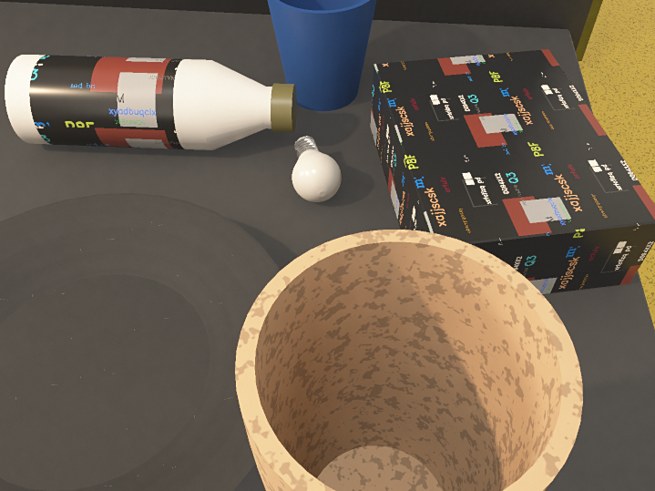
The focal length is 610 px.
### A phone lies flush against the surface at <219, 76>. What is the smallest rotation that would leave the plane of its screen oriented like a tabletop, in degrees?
24

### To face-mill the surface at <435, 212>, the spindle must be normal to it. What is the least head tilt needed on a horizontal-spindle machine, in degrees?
90

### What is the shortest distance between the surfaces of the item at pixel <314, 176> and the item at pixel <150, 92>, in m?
0.007

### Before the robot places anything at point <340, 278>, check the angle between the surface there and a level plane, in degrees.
90

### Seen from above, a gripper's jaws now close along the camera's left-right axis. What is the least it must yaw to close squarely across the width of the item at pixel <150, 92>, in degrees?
86

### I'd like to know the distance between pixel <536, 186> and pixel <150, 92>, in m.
0.225

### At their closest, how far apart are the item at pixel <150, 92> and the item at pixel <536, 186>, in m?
0.049

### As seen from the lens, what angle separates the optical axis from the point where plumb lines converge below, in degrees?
41

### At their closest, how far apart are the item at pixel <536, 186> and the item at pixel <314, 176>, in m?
0.029

